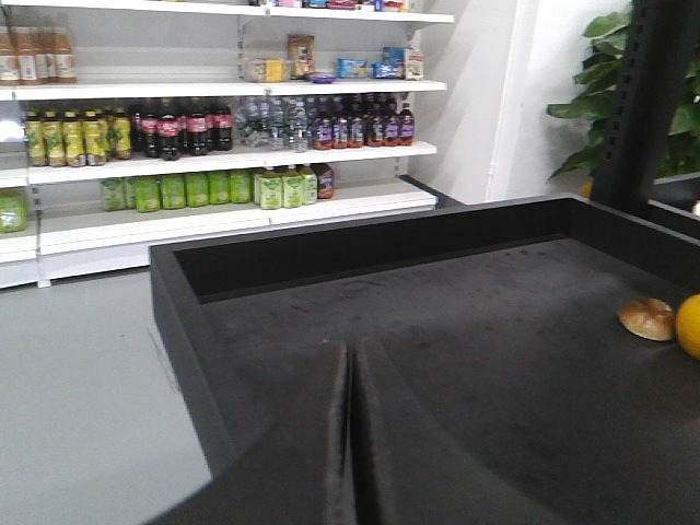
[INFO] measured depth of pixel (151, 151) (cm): 223.0
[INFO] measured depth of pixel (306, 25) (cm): 254.7
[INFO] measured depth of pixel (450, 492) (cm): 6.4
